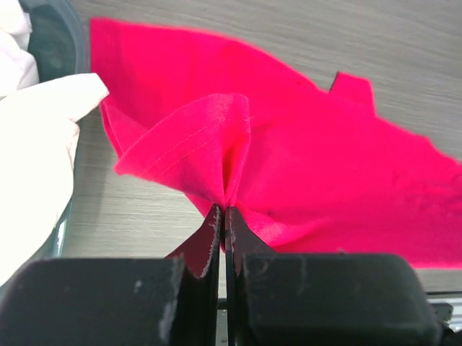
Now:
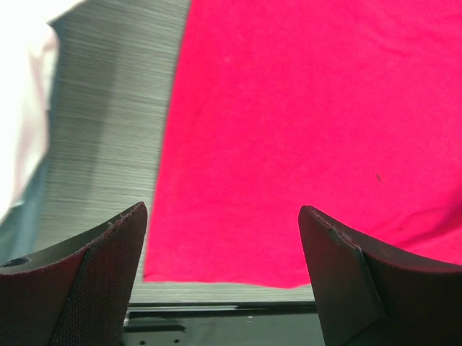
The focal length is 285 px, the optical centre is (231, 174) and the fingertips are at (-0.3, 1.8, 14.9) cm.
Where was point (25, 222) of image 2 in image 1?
[56, 240]
